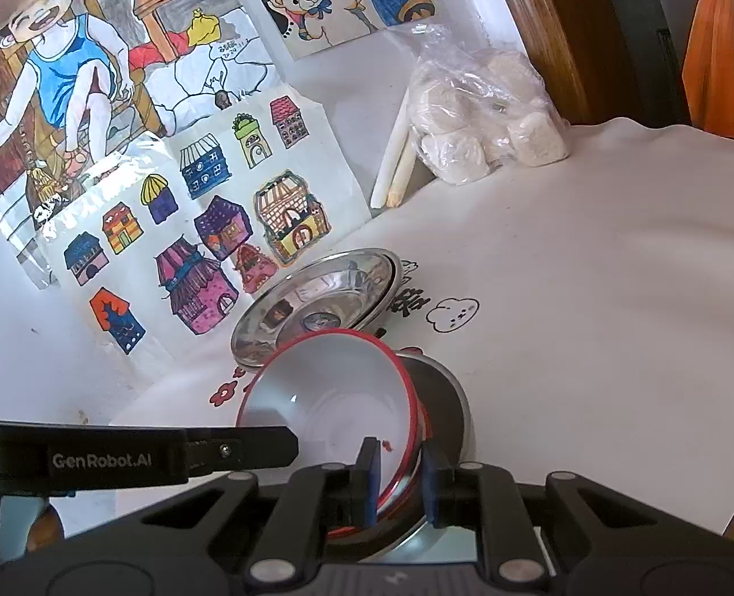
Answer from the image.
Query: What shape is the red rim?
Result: Round, like a circle
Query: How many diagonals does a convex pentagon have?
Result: A convex pentagon has five diagonals.
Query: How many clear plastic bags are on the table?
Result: There is one clear plastic bag on the table.
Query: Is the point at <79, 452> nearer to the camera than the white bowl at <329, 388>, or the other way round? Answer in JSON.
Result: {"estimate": "point at <79, 452>"}
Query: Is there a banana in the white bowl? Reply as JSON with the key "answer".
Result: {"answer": "no"}
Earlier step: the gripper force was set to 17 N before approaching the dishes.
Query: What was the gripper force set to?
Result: 17 N
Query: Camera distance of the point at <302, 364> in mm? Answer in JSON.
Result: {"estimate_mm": 182}
